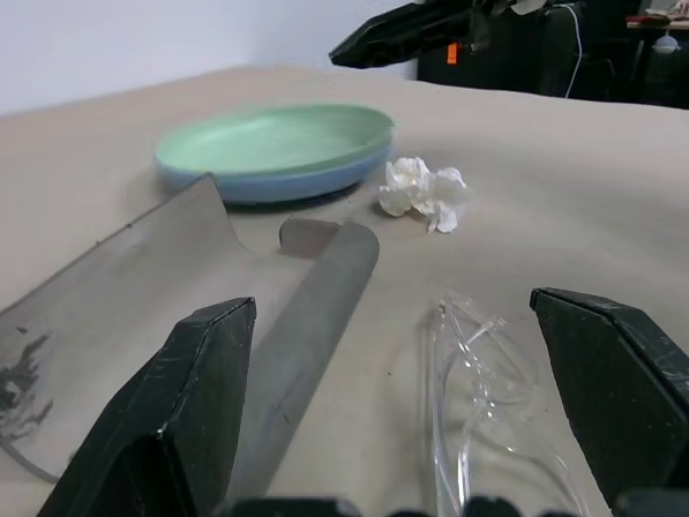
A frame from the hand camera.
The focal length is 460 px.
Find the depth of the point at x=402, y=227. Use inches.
Looks like 12 inches.

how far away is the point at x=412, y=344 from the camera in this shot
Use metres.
It's about 0.21 metres away.

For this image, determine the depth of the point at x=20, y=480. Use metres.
Around 0.15 metres.

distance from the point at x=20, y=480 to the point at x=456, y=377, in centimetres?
~16 centimetres

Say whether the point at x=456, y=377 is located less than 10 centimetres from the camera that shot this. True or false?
false

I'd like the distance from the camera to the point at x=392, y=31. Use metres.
That's 0.25 metres.

